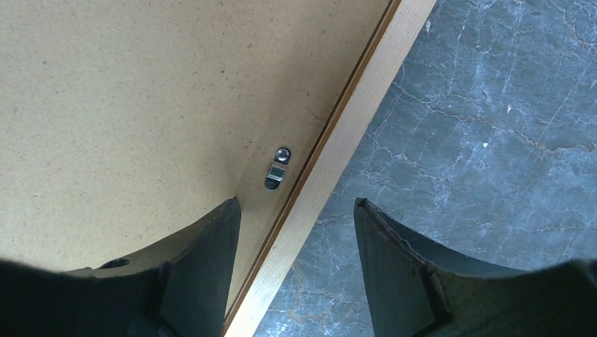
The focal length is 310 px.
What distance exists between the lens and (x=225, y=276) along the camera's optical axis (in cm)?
12.0

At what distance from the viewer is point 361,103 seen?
0.142 meters

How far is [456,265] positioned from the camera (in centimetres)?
7.1

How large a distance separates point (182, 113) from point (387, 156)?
109 mm

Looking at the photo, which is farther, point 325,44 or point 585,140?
point 585,140

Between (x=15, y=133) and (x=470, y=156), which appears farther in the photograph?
(x=470, y=156)

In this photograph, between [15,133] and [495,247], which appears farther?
[495,247]

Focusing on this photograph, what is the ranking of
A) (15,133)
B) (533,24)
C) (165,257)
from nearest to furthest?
(165,257) → (15,133) → (533,24)

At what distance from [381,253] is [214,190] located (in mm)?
87

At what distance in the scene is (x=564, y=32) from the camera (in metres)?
0.174

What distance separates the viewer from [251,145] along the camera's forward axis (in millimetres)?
150

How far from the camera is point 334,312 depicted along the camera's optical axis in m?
0.203

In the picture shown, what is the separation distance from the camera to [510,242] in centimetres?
21.6

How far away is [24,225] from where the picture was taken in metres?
0.141

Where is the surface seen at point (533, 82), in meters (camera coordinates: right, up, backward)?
(0.137, 0.050, -0.180)

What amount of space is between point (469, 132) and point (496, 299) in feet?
0.515

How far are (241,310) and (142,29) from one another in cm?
14.2

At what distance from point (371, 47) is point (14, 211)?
0.176 metres

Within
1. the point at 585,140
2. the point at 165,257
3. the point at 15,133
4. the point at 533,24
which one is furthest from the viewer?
the point at 585,140

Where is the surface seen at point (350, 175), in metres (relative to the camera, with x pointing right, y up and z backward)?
(0.029, -0.004, -0.175)

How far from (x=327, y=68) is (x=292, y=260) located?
9.6cm

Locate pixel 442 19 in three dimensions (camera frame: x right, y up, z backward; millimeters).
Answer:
(73, 76, -158)

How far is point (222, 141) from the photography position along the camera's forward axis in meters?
0.146
